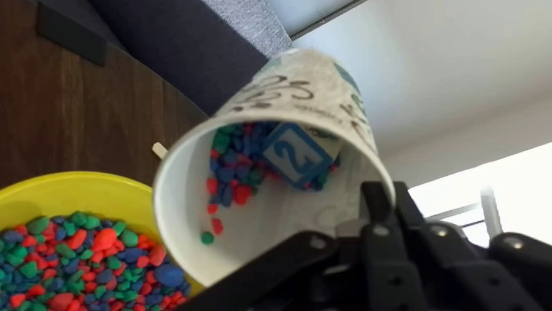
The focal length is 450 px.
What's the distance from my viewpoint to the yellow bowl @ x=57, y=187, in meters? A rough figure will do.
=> ~0.20 m
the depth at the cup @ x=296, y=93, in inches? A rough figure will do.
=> ~6 in
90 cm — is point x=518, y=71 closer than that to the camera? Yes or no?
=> no
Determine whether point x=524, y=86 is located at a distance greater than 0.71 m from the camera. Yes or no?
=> yes
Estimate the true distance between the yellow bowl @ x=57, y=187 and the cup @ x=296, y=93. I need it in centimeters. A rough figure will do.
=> ~12 cm
